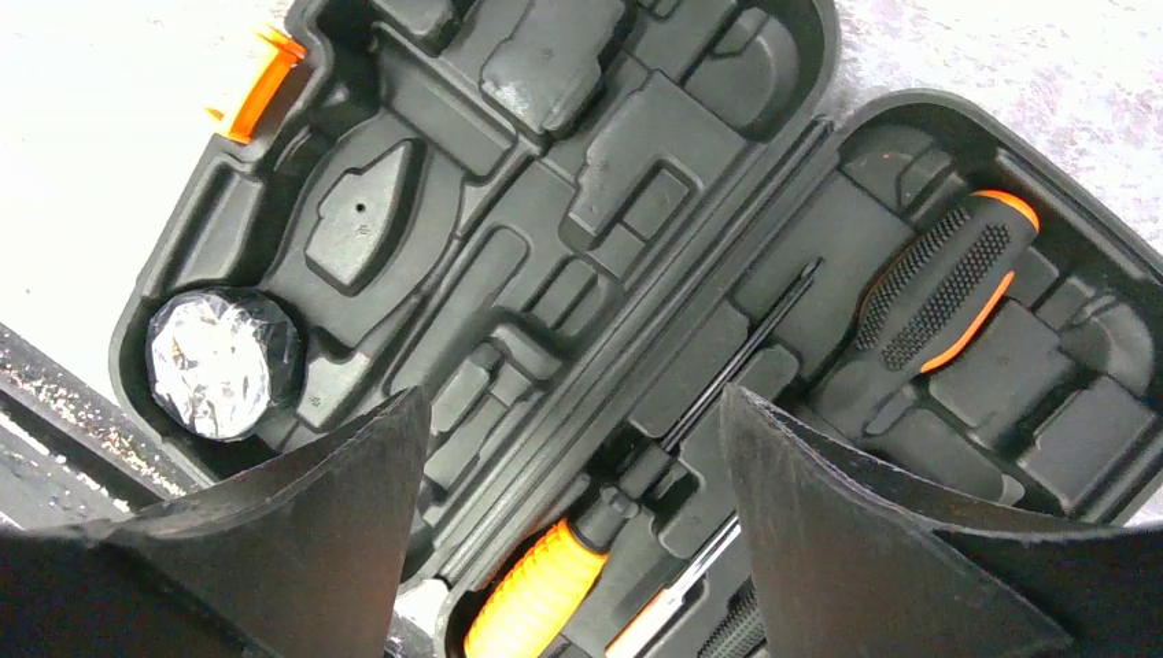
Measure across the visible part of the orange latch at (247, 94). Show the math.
Real size ≈ 3.5 cm
Endpoints: (222, 133), (286, 36)
Size in the image = sqrt((286 - 222)^2 + (133 - 36)^2) = 116 px
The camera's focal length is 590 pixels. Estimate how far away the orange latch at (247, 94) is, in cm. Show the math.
Distance from the camera = focal length * real size / size in the image = 590 * 3.5 / 116 = 17.8 cm
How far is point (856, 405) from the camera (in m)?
0.182
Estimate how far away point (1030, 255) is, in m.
0.195
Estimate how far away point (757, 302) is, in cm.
19.6
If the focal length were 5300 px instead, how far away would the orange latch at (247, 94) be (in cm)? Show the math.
Distance from the camera = focal length * real size / size in the image = 5300 * 3.5 / 116 = 159.9 cm
